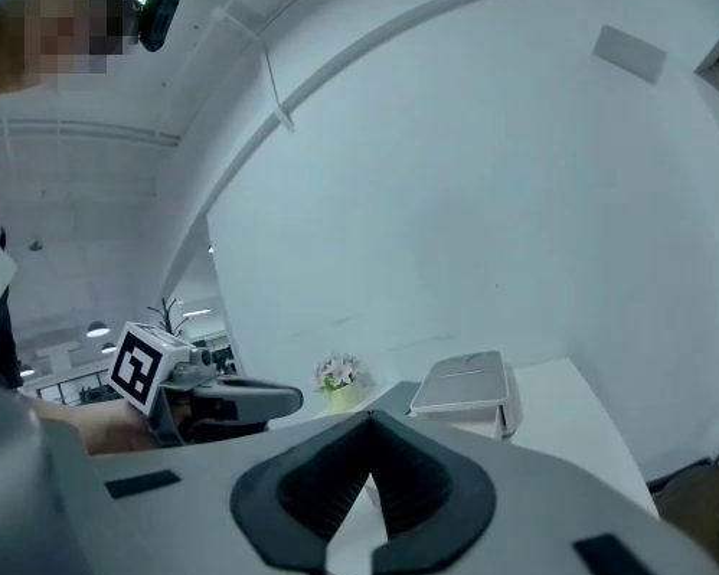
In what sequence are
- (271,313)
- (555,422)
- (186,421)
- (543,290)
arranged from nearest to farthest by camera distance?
(186,421)
(555,422)
(543,290)
(271,313)

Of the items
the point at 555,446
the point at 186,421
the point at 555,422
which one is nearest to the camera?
the point at 186,421

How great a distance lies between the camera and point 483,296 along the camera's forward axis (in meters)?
0.596

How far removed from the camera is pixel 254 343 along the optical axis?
1.287m

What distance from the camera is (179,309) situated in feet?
11.631

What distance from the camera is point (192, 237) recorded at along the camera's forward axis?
1753mm

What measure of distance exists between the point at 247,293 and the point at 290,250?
1.610ft

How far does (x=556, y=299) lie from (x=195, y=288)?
15.319 ft

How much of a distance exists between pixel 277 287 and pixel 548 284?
1.128 m

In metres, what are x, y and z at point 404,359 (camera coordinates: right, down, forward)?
(0.162, 0.261, 0.750)

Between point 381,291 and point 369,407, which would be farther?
point 381,291

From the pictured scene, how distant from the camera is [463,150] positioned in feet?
1.921

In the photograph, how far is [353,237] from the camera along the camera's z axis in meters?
0.820

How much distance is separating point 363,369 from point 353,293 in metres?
0.317

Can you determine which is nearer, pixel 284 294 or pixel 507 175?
pixel 507 175

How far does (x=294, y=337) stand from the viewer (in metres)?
1.060

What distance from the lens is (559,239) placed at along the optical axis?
0.467 m

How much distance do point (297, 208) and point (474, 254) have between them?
2.548 feet

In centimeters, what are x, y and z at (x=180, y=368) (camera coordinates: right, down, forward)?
(-17.6, 7.5, 17.2)

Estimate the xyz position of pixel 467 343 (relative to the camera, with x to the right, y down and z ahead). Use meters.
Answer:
(0.343, 0.176, 0.627)

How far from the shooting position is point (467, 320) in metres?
0.625

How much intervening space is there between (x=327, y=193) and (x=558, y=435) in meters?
1.021
